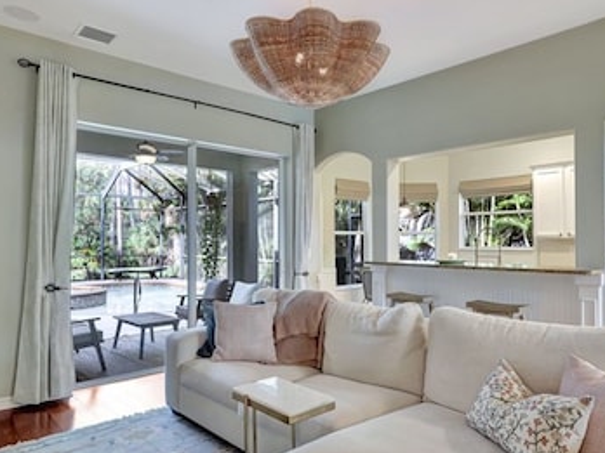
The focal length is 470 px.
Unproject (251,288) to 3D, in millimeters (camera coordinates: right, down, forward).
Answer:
(-446, 562, 4144)

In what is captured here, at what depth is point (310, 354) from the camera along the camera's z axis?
3.09 metres

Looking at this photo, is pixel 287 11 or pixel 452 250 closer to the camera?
pixel 287 11

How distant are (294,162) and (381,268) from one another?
1.74m

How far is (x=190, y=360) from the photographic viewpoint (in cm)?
328

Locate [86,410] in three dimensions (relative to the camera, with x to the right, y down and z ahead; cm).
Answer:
(-164, 141, 359)

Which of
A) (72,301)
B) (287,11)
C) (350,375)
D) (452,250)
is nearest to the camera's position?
(350,375)

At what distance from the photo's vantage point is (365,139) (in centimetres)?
538

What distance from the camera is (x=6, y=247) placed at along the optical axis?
147 inches

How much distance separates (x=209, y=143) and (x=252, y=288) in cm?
179

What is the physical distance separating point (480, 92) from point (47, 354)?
172 inches

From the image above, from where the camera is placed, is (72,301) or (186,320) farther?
(186,320)

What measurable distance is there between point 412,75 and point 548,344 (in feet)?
11.4

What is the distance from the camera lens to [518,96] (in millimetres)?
4044

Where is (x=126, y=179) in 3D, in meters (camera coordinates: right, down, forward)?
(-1.73, -0.45, 4.70)

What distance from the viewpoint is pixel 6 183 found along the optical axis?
372cm

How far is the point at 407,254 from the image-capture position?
8.13 meters

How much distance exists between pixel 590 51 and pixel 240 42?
9.34ft

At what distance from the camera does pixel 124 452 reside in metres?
2.83

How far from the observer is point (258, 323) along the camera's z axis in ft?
10.5

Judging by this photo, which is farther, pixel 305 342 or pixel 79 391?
pixel 79 391

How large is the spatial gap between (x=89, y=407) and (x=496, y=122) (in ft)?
13.8

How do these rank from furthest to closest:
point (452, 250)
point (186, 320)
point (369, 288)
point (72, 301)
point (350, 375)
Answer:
point (452, 250) → point (369, 288) → point (186, 320) → point (72, 301) → point (350, 375)
